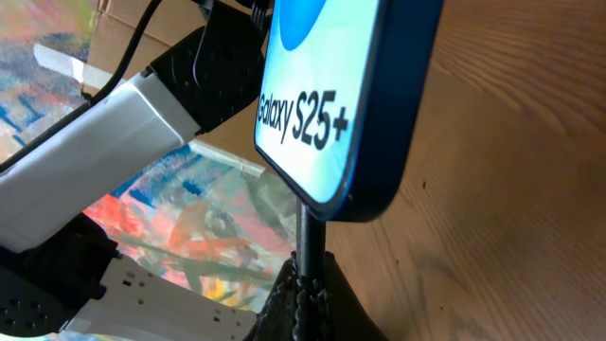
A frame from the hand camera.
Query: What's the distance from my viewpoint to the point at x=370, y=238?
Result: 52.3 cm
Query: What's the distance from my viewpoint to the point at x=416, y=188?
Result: 47.2 cm
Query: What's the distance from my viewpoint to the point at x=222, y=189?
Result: 96.9 cm
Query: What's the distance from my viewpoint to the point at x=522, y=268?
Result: 29.8 cm
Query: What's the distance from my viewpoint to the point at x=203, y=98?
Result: 19.9 cm
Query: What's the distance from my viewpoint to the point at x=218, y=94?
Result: 19.9 cm
